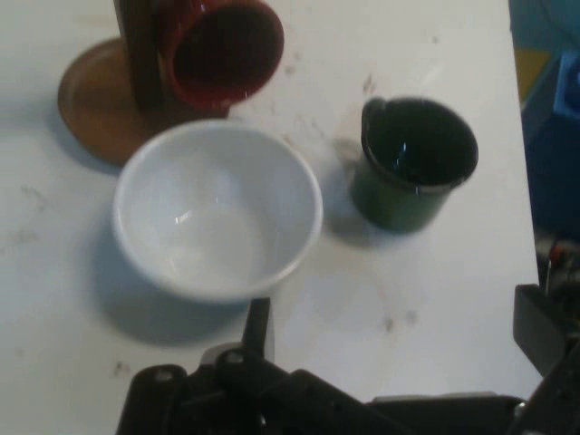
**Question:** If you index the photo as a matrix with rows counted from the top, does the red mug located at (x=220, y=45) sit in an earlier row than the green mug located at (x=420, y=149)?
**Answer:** Yes

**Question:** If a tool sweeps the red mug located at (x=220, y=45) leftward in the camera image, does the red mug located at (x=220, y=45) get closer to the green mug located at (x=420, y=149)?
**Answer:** No

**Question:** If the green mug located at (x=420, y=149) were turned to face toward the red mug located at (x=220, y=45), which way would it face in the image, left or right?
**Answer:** Left

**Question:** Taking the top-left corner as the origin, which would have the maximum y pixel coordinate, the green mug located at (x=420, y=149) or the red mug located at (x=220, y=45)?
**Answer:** The green mug

